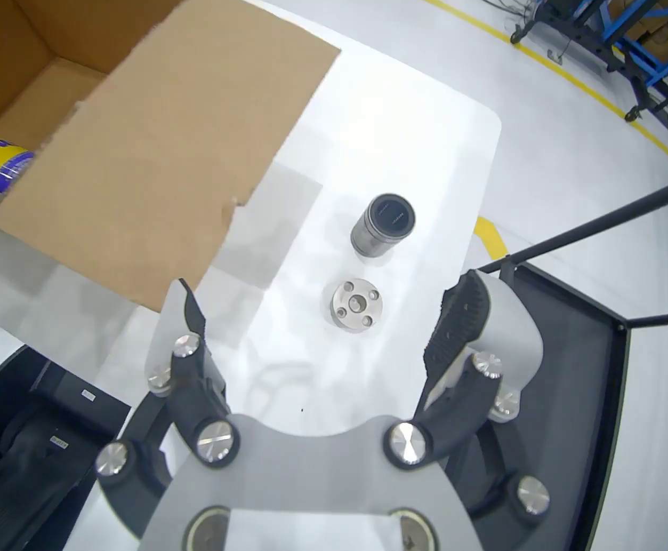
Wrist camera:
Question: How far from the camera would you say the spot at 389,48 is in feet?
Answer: 4.4

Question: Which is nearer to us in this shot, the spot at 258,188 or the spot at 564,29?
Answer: spot at 258,188

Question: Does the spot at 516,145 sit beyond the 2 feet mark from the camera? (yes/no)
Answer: yes

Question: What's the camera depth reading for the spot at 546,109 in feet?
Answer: 4.8

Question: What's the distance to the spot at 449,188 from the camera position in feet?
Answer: 1.2

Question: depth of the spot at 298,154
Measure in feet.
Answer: 1.1

